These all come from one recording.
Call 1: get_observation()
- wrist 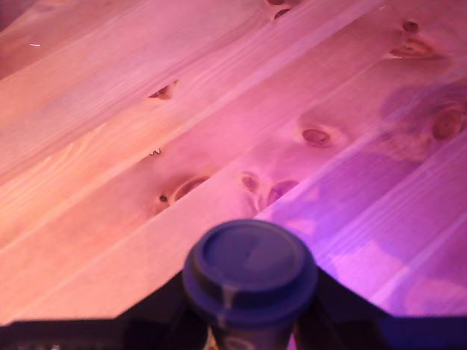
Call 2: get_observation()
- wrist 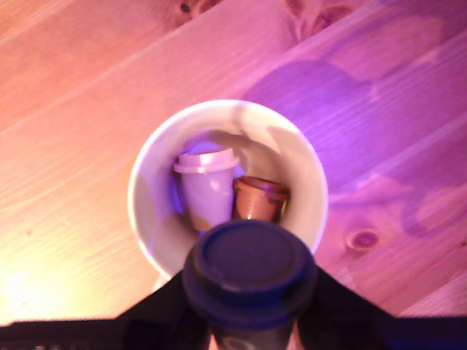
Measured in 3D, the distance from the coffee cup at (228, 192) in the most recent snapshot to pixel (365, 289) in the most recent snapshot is 11.7 cm.
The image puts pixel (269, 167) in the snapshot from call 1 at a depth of 26.4 cm.
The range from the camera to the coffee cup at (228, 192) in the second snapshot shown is 18.2 cm.
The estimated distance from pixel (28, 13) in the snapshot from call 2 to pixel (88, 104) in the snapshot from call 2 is 6.3 cm.
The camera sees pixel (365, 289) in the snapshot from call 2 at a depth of 22.0 cm.
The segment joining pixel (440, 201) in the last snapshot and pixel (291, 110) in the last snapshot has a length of 11.4 cm.
